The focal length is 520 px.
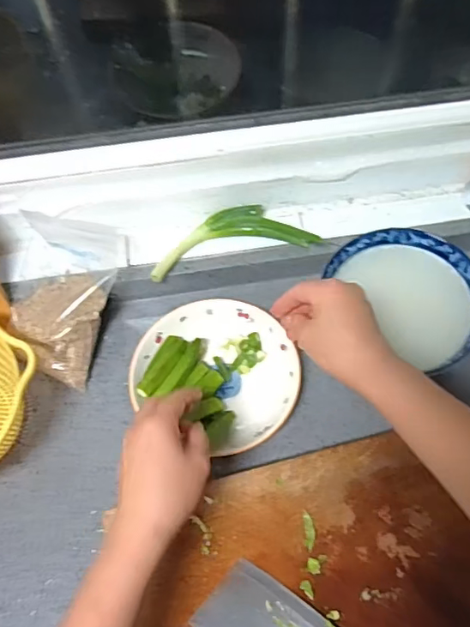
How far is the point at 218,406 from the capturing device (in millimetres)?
537

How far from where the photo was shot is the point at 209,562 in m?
0.454

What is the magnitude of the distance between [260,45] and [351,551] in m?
0.610

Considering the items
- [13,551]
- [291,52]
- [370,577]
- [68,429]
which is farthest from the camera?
[291,52]

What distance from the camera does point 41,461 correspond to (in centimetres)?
54.5

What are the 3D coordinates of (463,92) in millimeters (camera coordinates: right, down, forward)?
(241, -225, 578)

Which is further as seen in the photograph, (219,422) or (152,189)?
(152,189)

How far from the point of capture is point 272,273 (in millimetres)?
614

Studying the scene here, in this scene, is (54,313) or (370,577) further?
(54,313)

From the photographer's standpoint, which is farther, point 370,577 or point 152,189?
point 152,189

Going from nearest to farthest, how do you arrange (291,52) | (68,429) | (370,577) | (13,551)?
(370,577)
(13,551)
(68,429)
(291,52)

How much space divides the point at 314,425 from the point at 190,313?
0.185 m

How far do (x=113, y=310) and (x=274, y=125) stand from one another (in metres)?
0.266

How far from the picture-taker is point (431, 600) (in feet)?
1.391

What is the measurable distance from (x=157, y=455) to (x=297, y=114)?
393mm

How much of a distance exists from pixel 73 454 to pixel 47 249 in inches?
8.81

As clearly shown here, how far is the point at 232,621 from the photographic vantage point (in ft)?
1.400

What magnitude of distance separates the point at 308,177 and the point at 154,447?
1.156 ft

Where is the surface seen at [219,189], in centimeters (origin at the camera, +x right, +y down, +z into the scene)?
(-1.5, -12.9, 60.7)

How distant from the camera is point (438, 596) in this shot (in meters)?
0.425

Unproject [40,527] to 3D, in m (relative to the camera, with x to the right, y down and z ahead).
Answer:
(-0.192, 0.214, 0.507)

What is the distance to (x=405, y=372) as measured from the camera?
1.243 ft

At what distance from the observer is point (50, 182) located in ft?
1.943
